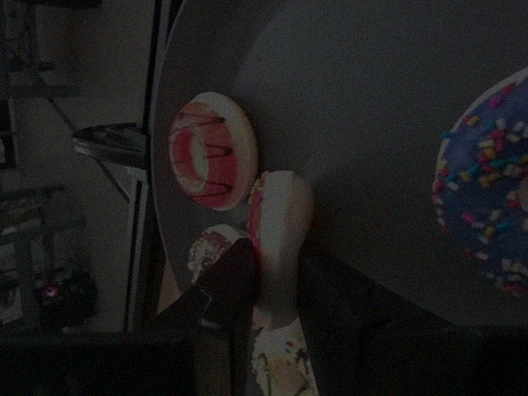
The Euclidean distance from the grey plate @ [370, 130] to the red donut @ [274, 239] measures 4 cm.
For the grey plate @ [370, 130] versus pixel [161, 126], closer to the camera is the grey plate @ [370, 130].
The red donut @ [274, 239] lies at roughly 9 cm from the camera.
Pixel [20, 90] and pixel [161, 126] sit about 296 cm from each other.
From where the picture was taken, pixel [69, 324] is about 329 cm away.
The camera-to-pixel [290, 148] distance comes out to 13 cm.
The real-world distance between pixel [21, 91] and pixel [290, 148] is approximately 303 cm.
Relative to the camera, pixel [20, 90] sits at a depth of 248 cm.
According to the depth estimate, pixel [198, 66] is 15 cm from the camera.
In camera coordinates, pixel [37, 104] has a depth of 363 cm.
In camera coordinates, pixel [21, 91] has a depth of 249 cm.
